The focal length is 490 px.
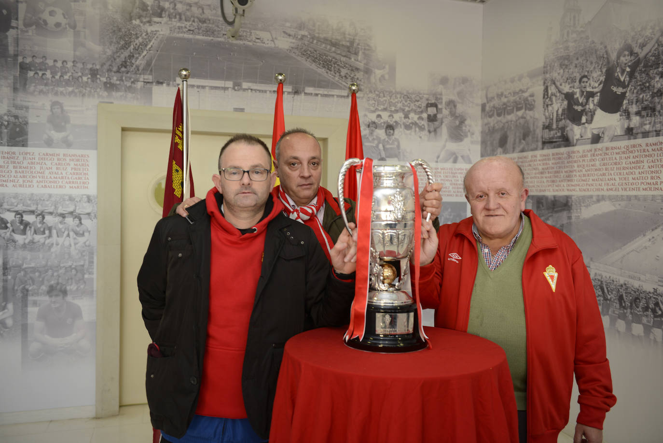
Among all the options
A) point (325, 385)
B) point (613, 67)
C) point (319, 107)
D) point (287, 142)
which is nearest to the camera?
point (325, 385)

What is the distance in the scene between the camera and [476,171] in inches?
77.4

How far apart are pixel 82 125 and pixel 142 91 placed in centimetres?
51

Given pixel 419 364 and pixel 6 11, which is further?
pixel 6 11

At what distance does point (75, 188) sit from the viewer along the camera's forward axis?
3.64m

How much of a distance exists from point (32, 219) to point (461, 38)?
3.88 m

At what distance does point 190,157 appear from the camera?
400cm

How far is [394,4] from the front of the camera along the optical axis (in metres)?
4.32

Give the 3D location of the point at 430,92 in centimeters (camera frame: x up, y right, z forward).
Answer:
(116, 89, 443)

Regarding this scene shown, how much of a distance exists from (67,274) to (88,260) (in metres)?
0.17

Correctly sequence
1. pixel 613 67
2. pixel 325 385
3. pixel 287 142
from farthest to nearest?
pixel 613 67 → pixel 287 142 → pixel 325 385

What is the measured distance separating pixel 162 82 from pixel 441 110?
7.89 feet

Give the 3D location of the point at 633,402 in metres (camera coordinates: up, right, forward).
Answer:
(-1.13, 1.89, 3.06)

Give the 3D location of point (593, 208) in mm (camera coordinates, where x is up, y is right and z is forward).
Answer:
(89, 1798, 3367)

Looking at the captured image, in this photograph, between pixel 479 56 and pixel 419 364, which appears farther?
pixel 479 56

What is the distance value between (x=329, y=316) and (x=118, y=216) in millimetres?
2493

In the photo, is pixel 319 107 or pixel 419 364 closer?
pixel 419 364

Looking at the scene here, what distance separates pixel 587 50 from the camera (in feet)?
11.3

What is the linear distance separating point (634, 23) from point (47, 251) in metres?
4.29

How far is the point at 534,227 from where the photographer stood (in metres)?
1.92

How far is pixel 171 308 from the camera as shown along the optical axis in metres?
1.81

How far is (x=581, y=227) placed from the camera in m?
3.47

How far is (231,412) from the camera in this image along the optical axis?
1787 millimetres
